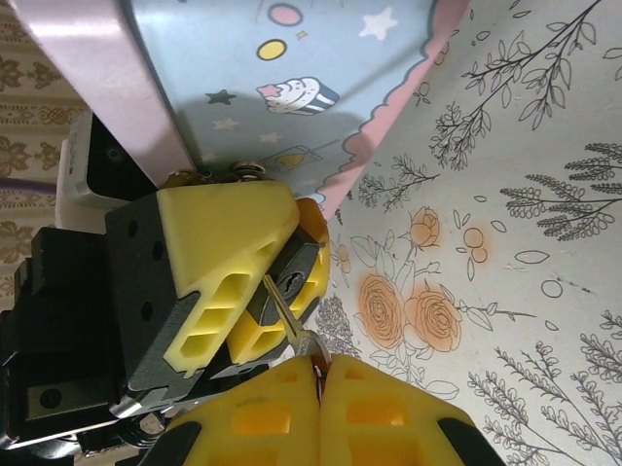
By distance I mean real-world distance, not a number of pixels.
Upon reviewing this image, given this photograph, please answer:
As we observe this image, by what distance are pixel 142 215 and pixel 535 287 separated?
0.124 metres

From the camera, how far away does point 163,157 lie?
10.2 centimetres

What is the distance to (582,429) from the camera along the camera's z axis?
110 millimetres

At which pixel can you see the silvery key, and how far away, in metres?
(289, 323), 0.102 metres

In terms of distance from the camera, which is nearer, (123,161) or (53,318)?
(53,318)

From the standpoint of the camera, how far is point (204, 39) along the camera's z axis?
6.4 cm

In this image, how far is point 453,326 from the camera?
153 millimetres

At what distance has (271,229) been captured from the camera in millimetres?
104

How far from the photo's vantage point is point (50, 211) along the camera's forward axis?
63.7 centimetres

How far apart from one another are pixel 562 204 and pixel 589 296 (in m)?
0.027

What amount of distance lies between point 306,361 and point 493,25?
12.1cm

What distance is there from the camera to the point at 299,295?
5.17 inches

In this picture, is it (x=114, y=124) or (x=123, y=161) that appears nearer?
(x=114, y=124)

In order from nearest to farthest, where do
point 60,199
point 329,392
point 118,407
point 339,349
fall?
point 329,392 < point 118,407 < point 60,199 < point 339,349

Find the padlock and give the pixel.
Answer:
(292,279)

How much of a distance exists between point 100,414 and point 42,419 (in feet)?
0.052

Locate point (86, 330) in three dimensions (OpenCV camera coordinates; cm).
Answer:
(-7.5, 3.2, 12.6)

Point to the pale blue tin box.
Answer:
(292, 88)

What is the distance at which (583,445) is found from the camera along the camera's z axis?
11.0cm

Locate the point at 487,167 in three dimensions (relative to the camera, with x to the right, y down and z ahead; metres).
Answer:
(0.061, -0.023, 0.131)
